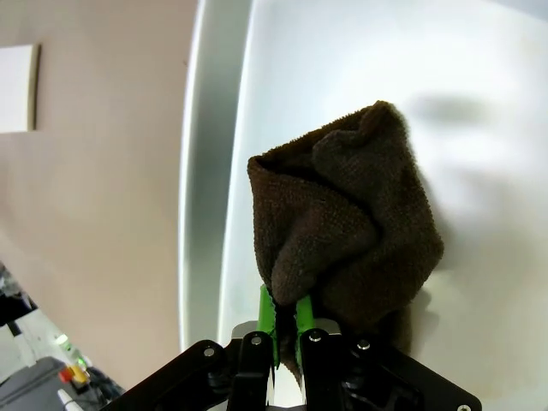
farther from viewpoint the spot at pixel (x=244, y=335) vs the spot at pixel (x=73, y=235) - the spot at pixel (x=73, y=235)
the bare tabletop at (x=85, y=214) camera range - 27 cm
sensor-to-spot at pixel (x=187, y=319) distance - 19 cm
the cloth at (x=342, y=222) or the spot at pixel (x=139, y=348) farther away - the spot at pixel (x=139, y=348)
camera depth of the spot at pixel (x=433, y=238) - 13 cm
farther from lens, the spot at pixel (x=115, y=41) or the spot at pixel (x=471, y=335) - the spot at pixel (x=115, y=41)
